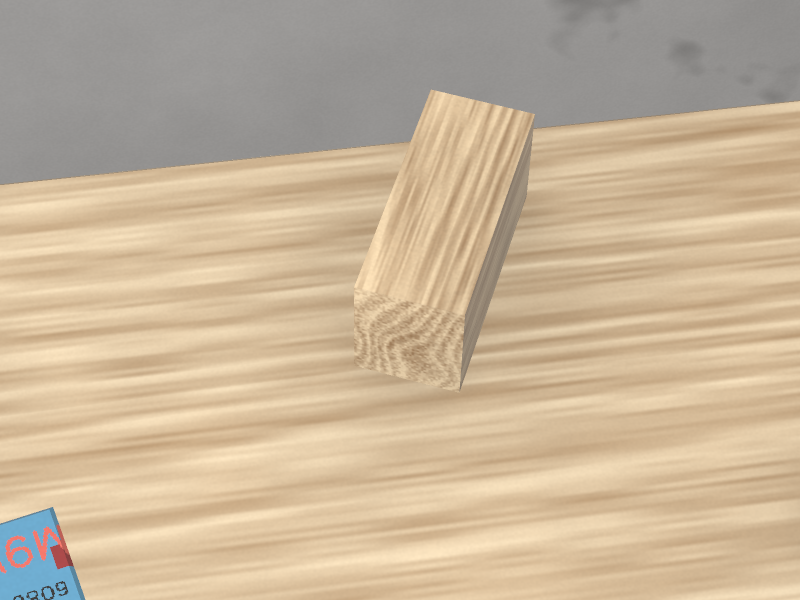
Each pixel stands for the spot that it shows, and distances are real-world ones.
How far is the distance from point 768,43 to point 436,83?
8.9 centimetres

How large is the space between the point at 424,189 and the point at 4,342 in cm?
9.7

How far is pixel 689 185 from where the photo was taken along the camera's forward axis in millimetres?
514

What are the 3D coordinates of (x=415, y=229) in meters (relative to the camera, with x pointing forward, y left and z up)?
(0.469, -0.003, 0.015)

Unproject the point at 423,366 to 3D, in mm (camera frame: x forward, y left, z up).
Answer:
(475, -5, -14)

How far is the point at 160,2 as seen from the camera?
1.787ft

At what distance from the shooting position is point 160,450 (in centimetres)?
46.9

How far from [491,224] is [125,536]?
0.328ft

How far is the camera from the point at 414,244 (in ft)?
1.531

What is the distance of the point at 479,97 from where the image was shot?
23.28 inches

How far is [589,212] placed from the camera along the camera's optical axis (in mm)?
509

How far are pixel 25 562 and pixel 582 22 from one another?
0.252 meters

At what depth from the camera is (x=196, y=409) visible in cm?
47.6

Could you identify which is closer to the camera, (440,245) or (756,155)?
(440,245)

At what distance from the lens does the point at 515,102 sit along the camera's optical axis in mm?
595

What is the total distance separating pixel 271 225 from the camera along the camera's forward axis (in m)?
0.505

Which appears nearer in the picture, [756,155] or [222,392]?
[222,392]

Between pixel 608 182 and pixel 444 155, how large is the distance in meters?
0.051

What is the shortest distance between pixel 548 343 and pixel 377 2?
0.115 meters

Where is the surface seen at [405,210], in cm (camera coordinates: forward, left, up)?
(47.2, -0.1, 1.9)
